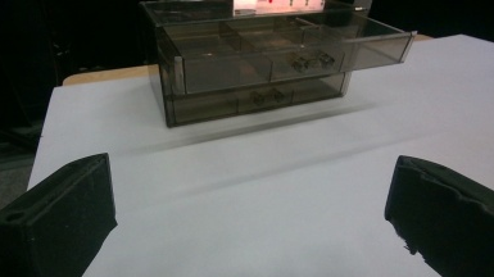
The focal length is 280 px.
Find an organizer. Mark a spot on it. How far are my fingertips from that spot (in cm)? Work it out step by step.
Where the fingertips would meet: pixel (247, 172), depth ~ 11.4 cm
Organizer: pixel (244, 64), depth ~ 22.0 cm
Forward = object depth - fingertip depth = 22.0 - 11.4 = 10.6 cm
Right of the fingertips ~ 0.7 cm
Down from the fingertips ~ -7.8 cm
Distance = sqrt(forward**2 + right**2 + down**2) = sqrt(10.6**2 + 0.7**2 + (-7.8)**2) = 13.2 cm
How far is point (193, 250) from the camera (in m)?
0.192
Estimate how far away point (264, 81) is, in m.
0.234
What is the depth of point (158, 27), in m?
0.243
